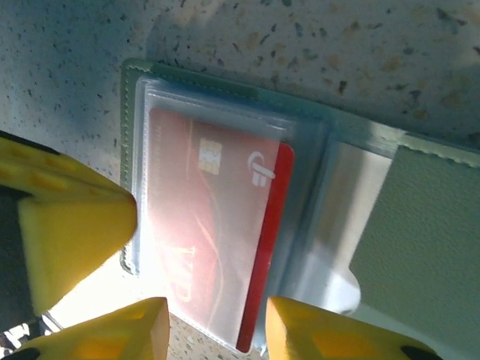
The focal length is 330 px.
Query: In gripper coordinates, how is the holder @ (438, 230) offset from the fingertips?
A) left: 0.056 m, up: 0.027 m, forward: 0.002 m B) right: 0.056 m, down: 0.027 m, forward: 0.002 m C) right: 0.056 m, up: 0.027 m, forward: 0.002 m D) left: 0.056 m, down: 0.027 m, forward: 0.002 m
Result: C)
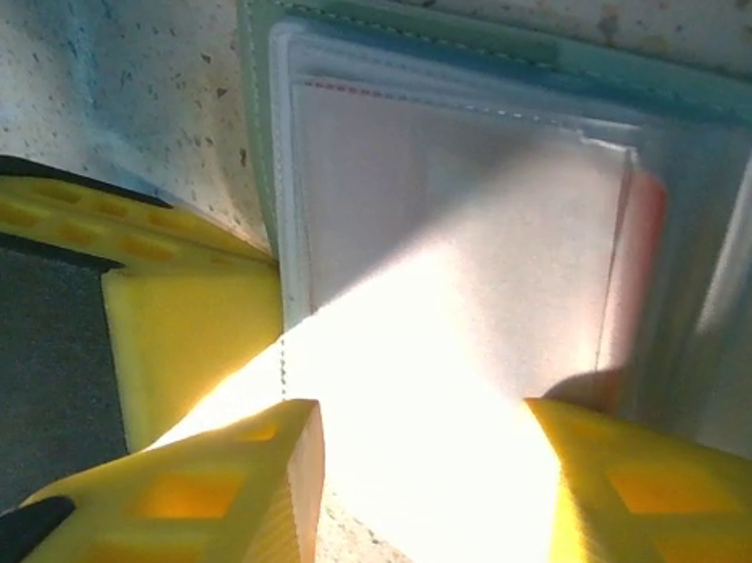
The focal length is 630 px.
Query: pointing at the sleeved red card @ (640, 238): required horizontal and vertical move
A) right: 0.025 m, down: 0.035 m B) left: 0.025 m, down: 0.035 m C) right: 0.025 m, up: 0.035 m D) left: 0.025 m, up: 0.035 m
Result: C)
